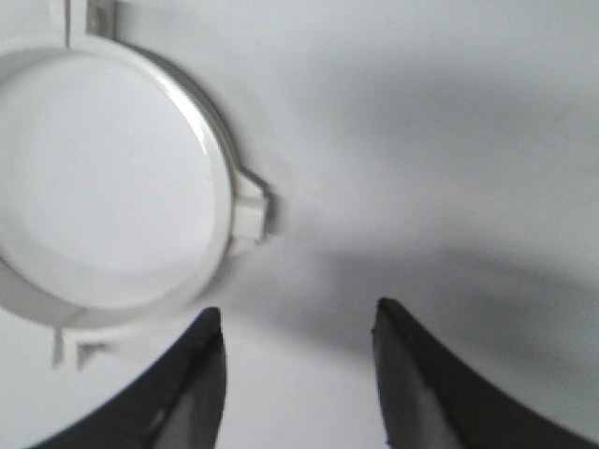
Need depth of the spot at pixel (226,258) from the camera. Spell it out.
Nineteen centimetres
I'm wondering how far the spot at pixel (423,430) is from the spot at pixel (87,80). Spell it out.
Seventeen centimetres
The spot at pixel (236,87) is how far from the camera? Spell it out.
Eighteen centimetres
Find the distance between the spot at pixel (46,108) and the camera. Spell it out.
Eighteen centimetres
Which one is more distant from the lens: the spot at pixel (23,198) or the spot at pixel (423,430)?
The spot at pixel (23,198)
Please give distance of the spot at pixel (23,198) from the spot at pixel (236,87). Spell it out.
Ten centimetres
Find the distance between the spot at pixel (404,288) and the camera. Spell it out.
Nineteen centimetres
depth of the spot at pixel (87,80)
Spell it out.
Eighteen centimetres
